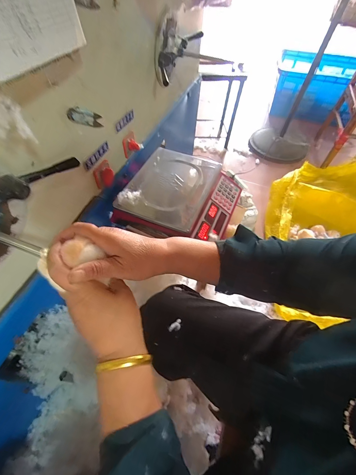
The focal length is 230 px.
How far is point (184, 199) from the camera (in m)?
0.653
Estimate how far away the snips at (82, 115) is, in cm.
49.7
